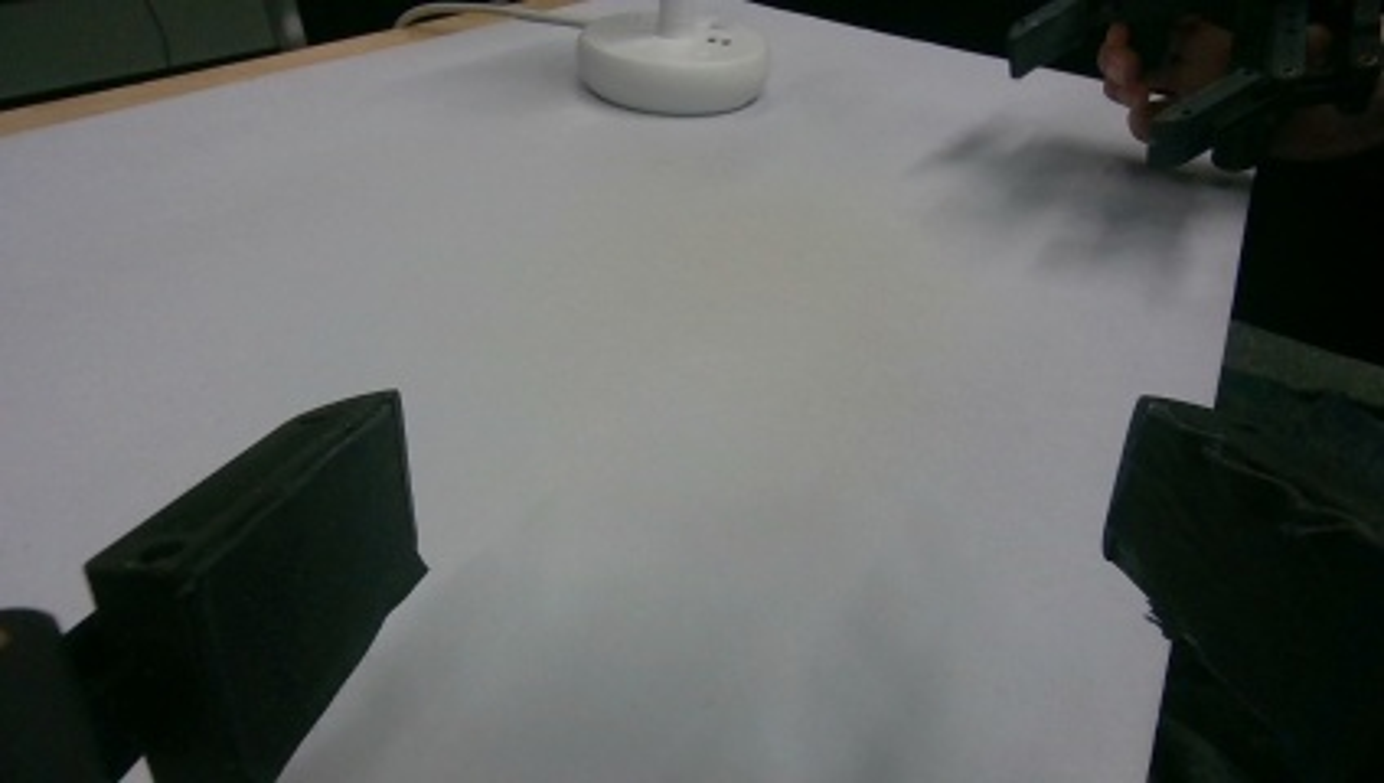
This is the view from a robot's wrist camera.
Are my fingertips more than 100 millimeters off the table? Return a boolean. False.
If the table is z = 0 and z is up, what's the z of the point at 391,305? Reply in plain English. Measured up from the table, the point at 391,305 is at 0 millimeters.
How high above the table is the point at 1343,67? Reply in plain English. Measured up from the table, the point at 1343,67 is at 81 millimeters.
